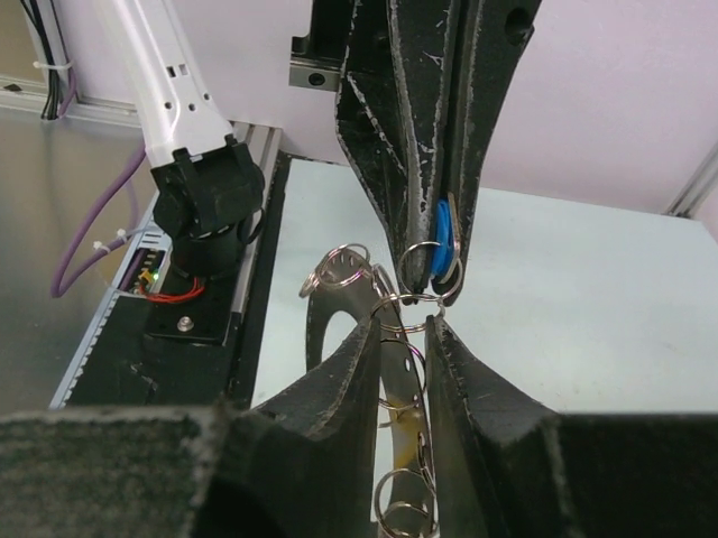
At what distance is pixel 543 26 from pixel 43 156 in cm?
66.9

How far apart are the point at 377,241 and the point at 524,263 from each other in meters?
0.20

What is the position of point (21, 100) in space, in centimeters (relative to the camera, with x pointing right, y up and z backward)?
(-45.4, 22.9, -69.6)

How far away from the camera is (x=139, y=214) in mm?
580

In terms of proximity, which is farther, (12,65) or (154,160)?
(12,65)

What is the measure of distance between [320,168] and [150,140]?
0.32 m

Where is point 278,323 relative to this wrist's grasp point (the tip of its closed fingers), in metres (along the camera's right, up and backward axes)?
(-0.094, -0.038, -0.352)

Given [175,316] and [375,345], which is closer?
[375,345]

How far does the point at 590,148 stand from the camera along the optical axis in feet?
2.52

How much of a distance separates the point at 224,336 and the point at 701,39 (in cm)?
74.7

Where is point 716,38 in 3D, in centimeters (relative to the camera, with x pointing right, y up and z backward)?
(50.8, 32.8, -63.6)

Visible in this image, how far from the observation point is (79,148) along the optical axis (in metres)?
0.65

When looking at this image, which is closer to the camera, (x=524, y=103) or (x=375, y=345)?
(x=375, y=345)

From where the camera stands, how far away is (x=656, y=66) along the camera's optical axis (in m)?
0.67

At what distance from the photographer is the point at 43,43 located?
0.65 meters

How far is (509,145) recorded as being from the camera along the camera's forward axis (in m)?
0.77

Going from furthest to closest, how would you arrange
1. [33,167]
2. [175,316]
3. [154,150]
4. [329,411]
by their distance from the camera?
[33,167]
[175,316]
[154,150]
[329,411]

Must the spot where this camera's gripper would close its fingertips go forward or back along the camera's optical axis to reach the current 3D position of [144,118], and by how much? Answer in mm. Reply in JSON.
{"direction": "forward", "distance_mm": 264}

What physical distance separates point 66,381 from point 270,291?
196 millimetres

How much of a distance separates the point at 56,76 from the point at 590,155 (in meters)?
0.80

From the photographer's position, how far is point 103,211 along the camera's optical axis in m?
0.57

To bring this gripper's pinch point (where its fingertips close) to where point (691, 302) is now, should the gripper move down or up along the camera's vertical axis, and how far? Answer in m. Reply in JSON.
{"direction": "down", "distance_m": 0.029}

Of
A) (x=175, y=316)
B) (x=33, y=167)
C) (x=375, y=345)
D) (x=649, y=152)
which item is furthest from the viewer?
(x=649, y=152)

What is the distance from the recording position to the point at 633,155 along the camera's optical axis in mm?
773

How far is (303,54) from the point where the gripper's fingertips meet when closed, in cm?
10.4

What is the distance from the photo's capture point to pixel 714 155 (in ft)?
2.48

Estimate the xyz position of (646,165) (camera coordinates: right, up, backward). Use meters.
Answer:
(0.497, 0.179, -0.786)
